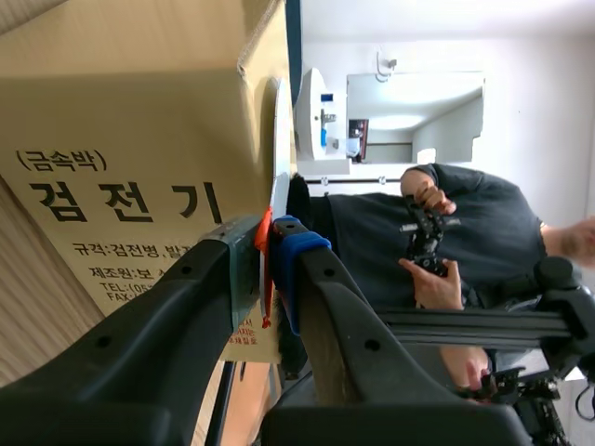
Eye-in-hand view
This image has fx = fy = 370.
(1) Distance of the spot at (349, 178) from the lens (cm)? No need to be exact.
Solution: 206 centimetres.
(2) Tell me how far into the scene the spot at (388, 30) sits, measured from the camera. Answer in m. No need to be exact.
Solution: The camera is 2.31 metres from the spot at (388, 30).
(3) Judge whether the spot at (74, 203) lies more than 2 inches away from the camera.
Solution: Yes.
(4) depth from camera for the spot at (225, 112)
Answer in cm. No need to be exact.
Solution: Depth: 11 centimetres.
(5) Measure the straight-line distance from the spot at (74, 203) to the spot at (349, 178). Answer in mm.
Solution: Approximately 1962 millimetres.
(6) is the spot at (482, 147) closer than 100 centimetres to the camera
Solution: No.
